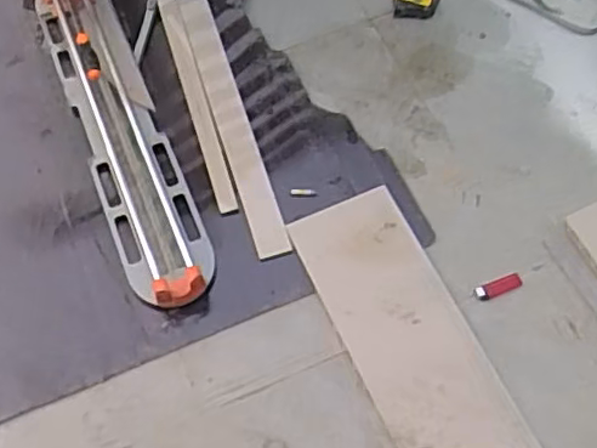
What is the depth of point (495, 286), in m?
1.184
